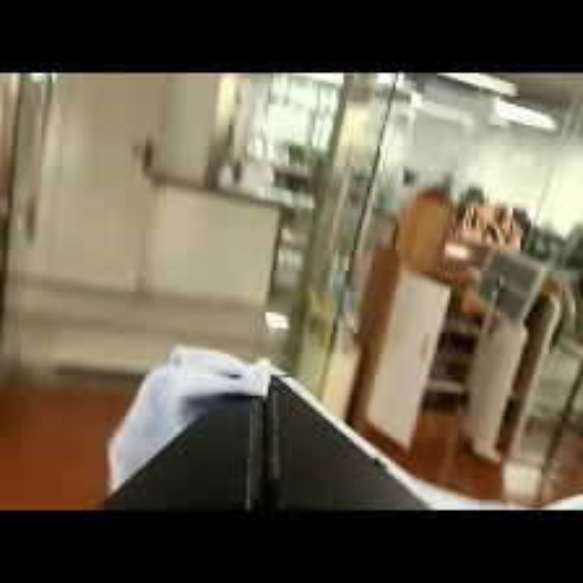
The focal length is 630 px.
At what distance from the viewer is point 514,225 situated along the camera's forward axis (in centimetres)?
261.1

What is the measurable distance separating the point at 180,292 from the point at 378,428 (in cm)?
96.0

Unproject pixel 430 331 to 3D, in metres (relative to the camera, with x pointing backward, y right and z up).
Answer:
(-2.283, 0.580, -0.110)

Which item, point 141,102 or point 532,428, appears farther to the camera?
point 532,428

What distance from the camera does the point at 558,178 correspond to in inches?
104.22

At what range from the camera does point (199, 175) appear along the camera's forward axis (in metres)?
2.46

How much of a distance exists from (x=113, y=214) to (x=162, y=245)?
0.23m

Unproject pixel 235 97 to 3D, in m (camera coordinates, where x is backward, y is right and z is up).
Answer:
(-2.398, -0.138, 0.784)

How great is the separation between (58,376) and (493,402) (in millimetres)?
1680

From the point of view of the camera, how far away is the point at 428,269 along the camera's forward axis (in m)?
2.48

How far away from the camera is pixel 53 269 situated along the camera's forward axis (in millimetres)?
2375

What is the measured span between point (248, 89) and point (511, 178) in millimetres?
1143

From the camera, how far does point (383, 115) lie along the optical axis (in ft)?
7.85

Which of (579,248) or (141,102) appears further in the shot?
(579,248)

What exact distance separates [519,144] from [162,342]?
167.6cm

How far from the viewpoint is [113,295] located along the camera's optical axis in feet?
8.12

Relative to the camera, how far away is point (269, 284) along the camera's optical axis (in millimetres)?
2648

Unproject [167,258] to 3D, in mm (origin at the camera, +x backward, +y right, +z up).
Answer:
(-2509, -416, 172)

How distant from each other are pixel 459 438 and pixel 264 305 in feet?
3.19

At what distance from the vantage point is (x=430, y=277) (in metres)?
2.43
